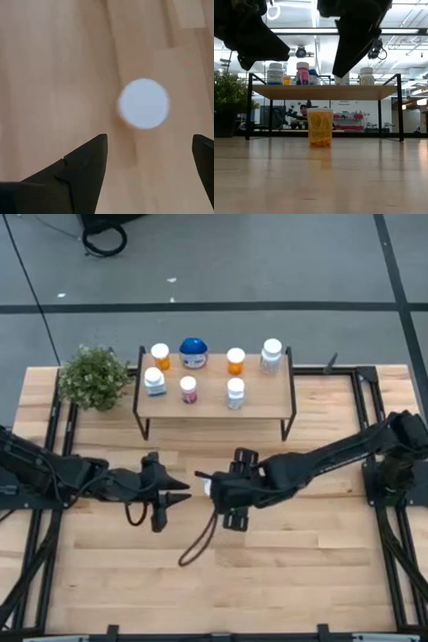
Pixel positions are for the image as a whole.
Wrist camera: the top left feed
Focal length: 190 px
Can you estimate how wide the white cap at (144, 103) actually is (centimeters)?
It measures about 4.6 centimeters.
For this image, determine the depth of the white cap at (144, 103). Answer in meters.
Around 0.170 meters.
